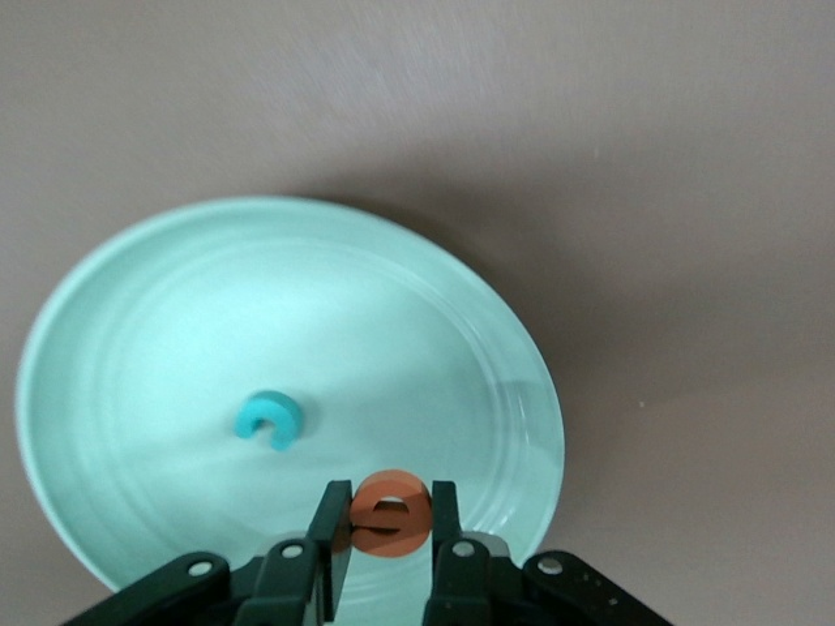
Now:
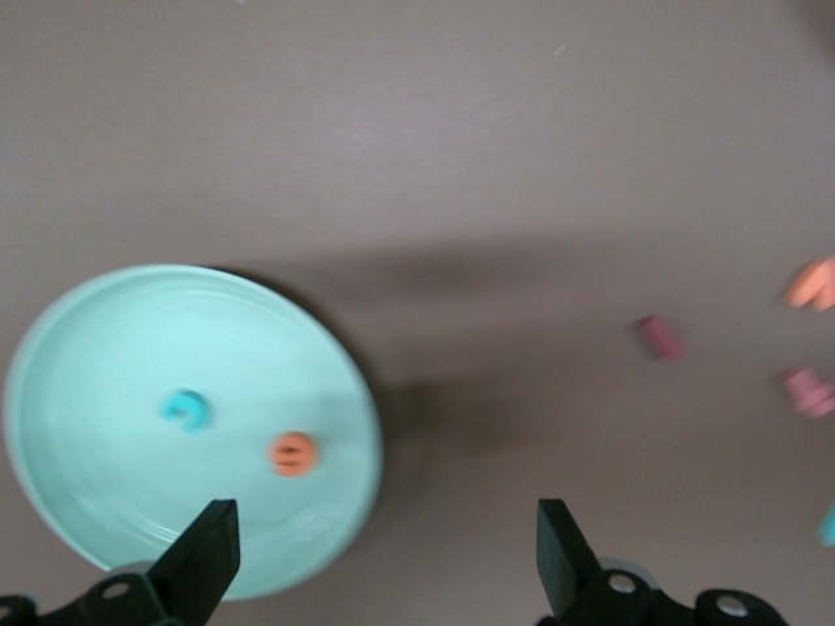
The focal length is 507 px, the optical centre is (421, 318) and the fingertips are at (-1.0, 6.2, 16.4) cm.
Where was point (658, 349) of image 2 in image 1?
out of view
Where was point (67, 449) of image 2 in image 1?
[119, 498]
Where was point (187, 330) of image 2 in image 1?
[244, 306]
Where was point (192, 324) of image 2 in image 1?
[250, 294]
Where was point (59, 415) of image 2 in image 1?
[93, 454]
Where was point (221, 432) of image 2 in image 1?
[323, 439]
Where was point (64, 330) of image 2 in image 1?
[70, 333]
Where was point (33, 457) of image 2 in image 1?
[75, 517]
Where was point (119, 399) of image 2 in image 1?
[173, 421]
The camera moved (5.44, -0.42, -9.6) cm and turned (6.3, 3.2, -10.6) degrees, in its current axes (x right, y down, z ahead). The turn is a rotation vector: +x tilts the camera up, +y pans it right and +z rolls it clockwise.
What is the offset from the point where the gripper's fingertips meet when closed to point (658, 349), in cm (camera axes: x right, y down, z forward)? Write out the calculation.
Match in image 1: out of view, so can't triangulate
Estimated depth ≈ 28.7 cm
Right of the camera = (x - centre x) × depth / focal length = (658 - 421) × 28.7 / 507 = 13.4 cm
Down from the camera = (y - centre y) × depth / focal length = (349 - 318) × 28.7 / 507 = 1.8 cm
Offset = (right, down, depth) - fingertips = (13.4, 1.8, 28.7) - (-1.0, 6.2, 16.4) = (14.4, -4.4, 12.3) cm
Between the fingers? no
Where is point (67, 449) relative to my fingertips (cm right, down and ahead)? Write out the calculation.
Match in image 1: (119, 498)
Lens distortion: small
Without the rotation = (119, 498) rotated by (-6.3, -3.2, 10.6) degrees = (30, 504)
Disparity in y = 504 - 449 = 55 px
Pixels from centre = 504 - 318 = 186 px
Depth = (focal length × move down - pixels from centre × move ahead) / disparity = (507 × (-0.42) - 186 × (-9.6)) / 55 = (-212.94 - (-1785.6)) / 55 = 1572.66 / 55 = 28.6 cm
Right of the camera ≈ -20.2 cm
Down from the camera ≈ 7.5 cm
Offset = (right, down, depth) - fingertips = (-20.2, 7.5, 28.6) - (-1.0, 6.2, 16.4) = (-19.2, 1.3, 12.2) cm
Between the fingers? no
